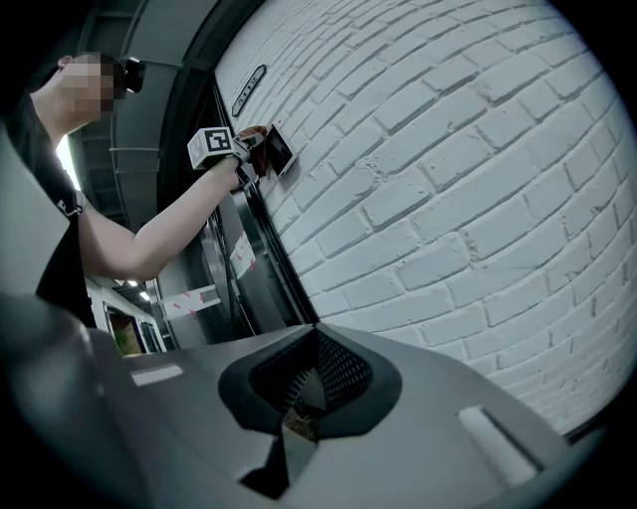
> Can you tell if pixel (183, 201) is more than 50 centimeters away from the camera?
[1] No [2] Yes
[1]
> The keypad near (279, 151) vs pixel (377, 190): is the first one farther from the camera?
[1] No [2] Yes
[2]
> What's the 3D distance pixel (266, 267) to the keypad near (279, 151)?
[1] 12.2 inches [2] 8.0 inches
[1]
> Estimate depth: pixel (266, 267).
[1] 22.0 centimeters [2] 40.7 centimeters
[2]
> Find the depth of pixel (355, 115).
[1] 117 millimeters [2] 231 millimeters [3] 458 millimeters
[2]
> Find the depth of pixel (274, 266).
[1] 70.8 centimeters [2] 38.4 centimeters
[2]
